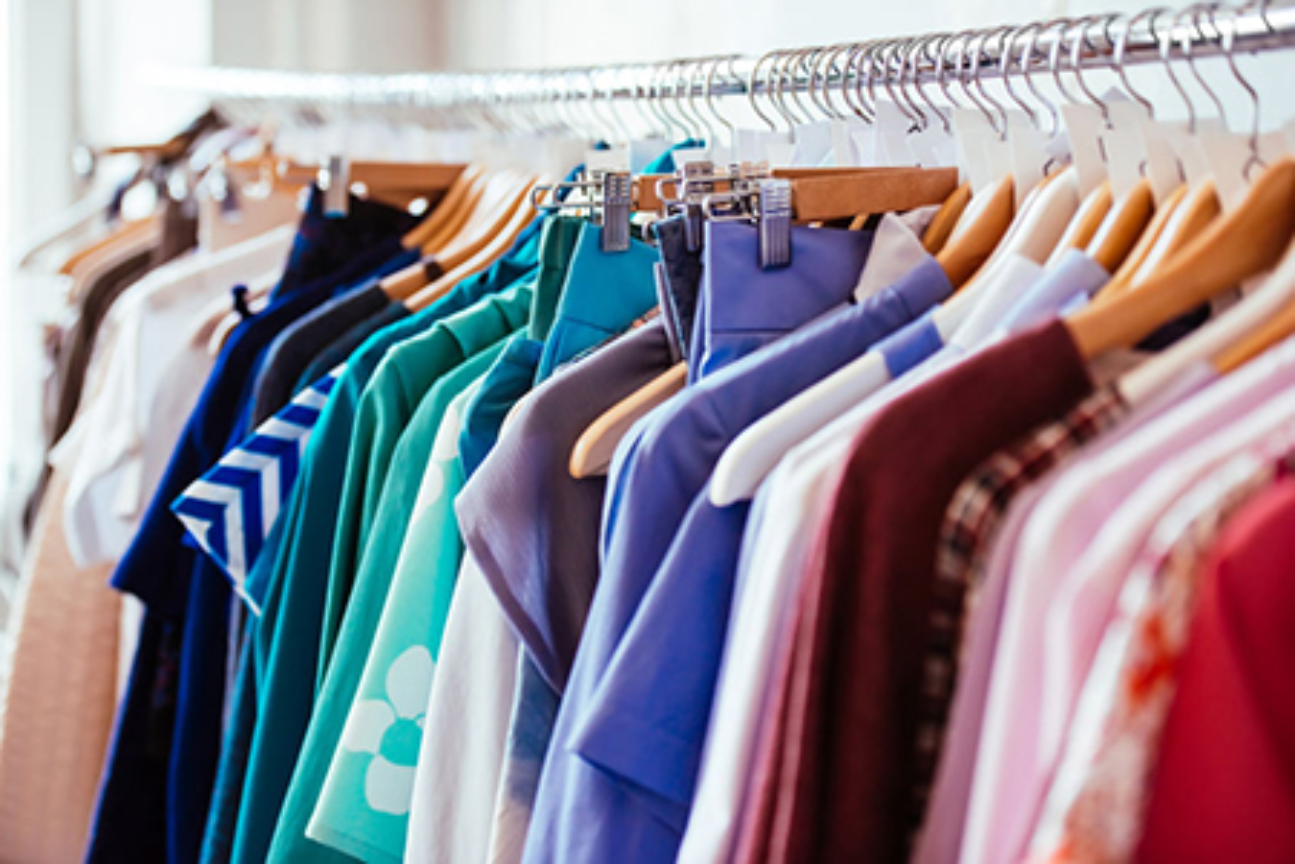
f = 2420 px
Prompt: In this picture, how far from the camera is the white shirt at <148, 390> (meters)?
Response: 2.14 metres

